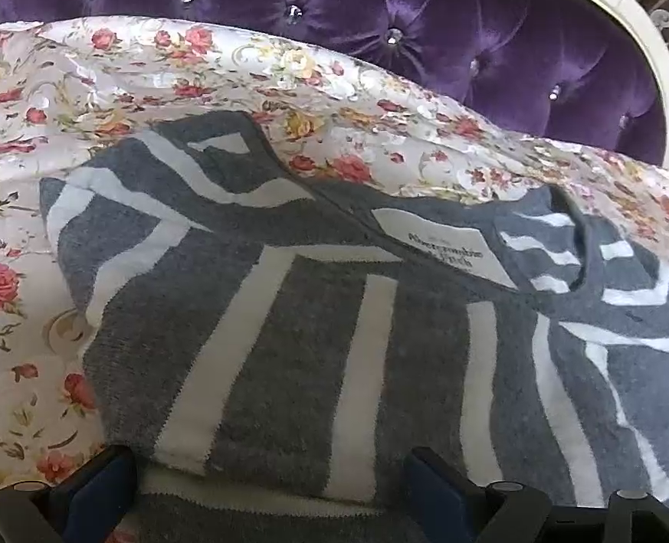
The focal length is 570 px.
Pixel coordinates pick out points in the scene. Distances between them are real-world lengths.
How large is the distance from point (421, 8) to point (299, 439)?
0.464 metres

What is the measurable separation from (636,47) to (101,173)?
1.945ft

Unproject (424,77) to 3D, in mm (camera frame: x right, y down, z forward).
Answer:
(89, -186, 525)

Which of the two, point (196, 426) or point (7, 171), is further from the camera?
point (7, 171)

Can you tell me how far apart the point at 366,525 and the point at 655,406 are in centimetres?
16.9

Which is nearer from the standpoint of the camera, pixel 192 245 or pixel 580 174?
pixel 192 245

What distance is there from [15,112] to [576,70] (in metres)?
0.524

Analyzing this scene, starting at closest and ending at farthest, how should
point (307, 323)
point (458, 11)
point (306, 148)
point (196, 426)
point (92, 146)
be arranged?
point (196, 426) < point (307, 323) < point (92, 146) < point (306, 148) < point (458, 11)

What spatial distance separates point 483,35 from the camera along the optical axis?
0.516m

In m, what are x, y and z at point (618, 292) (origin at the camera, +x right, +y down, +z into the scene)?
(0.171, 0.009, 0.313)

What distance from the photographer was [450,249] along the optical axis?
0.967 ft

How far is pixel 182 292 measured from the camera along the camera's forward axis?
0.180m

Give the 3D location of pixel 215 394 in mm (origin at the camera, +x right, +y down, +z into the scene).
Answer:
(-33, 34, 154)

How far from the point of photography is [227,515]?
13.7 centimetres

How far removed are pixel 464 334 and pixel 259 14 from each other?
39.5cm

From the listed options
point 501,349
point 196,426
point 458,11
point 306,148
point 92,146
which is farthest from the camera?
point 458,11

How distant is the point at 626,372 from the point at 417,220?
13.4 centimetres

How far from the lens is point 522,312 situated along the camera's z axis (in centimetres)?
23.3

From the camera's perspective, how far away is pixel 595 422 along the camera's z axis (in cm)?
21.0

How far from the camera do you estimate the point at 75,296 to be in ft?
0.578

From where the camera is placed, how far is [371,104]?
469mm

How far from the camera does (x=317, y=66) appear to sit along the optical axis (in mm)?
472

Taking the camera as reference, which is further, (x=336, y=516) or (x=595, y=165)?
(x=595, y=165)
